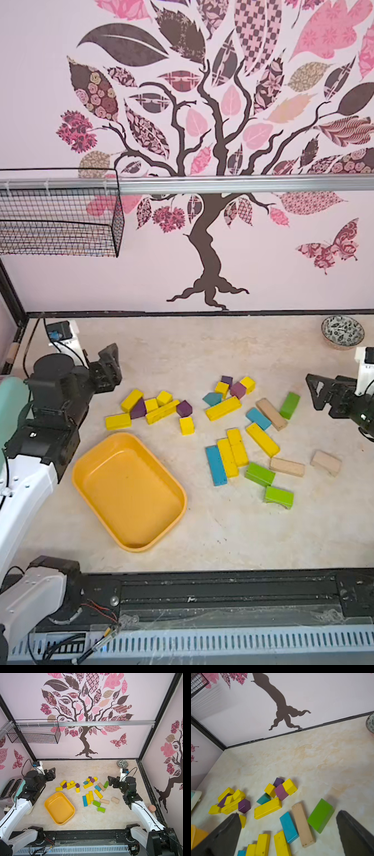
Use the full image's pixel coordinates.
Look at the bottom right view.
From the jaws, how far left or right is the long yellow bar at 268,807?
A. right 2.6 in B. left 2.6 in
B
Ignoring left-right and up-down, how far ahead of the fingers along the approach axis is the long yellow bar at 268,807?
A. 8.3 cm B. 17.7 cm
B
